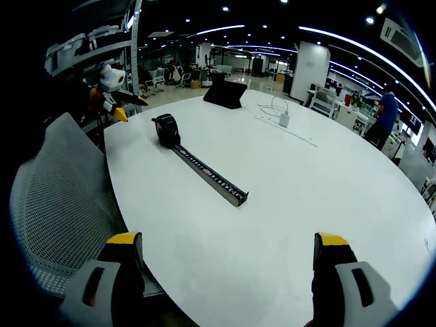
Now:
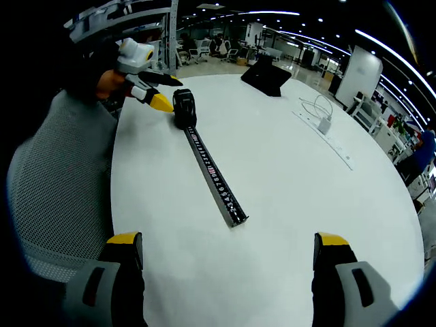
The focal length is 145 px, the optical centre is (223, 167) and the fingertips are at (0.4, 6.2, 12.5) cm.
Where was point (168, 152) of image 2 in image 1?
[163, 168]
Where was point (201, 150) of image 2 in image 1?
[192, 160]
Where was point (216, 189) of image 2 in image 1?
[216, 183]
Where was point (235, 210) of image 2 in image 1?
[236, 193]
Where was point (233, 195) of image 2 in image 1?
[230, 183]
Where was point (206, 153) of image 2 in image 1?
[197, 161]
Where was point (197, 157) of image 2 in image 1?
[191, 166]
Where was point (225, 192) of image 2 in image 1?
[223, 183]
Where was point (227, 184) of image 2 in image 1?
[223, 177]
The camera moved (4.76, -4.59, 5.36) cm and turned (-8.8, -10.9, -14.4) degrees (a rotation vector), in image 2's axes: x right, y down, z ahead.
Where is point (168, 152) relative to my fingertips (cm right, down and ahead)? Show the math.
In image 1: (163, 168)
Lens distortion: small
Corrected for the turn = (163, 168) rotated by (8.8, 10.9, 14.4) degrees = (197, 135)
Shift in x = 197 - 168 = 29 px
Pixels from centre = 197 - 223 = -26 px
Depth = (focal length · move right - pixels from centre · move ahead) / shift = (145 · 4.76 - (-26) · 5.36) / 29 = (690.2 - (-139.36)) / 29 = 829.56 / 29 = 28.6 cm
Right of the camera ≈ -11.5 cm
Down from the camera ≈ -3.0 cm
From the fingertips = (right, down, depth) - fingertips = (-11.5, -3.0, 28.6) - (0.4, 6.2, 12.5) = (-11.9, -9.2, 16.1) cm
Between the fingers? no
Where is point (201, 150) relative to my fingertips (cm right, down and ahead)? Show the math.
In image 1: (192, 160)
Lens distortion: small
Corrected for the turn = (192, 160) rotated by (8.8, 10.9, 14.4) degrees = (225, 134)
Shift in x = 225 - 201 = 24 px
Pixels from centre = 225 - 223 = 2 px
Depth = (focal length · move right - pixels from centre · move ahead) / shift = (145 · 4.76 - 2 · 5.36) / 24 = (690.2 - 10.72) / 24 = 679.48 / 24 = 28.3 cm
Right of the camera ≈ -4.5 cm
Down from the camera ≈ -3.3 cm
From the fingertips = (right, down, depth) - fingertips = (-4.5, -3.3, 28.3) - (0.4, 6.2, 12.5) = (-4.9, -9.5, 15.8) cm
Between the fingers? no
